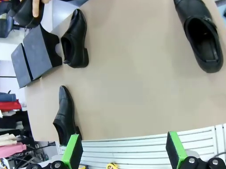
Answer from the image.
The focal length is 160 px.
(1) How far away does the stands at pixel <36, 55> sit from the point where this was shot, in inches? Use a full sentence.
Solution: The stands at pixel <36, 55> is at a depth of 29.8 inches.
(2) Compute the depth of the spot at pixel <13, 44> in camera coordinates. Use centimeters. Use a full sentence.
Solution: The estimated depth of the spot at pixel <13, 44> from the camera is 335.5 centimeters.
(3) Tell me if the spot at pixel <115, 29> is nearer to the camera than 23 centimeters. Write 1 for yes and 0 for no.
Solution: 0
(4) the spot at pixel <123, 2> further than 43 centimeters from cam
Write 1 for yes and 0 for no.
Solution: 1
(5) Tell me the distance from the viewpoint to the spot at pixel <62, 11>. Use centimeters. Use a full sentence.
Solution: The spot at pixel <62, 11> lies at roughly 227.4 centimeters from the camera.
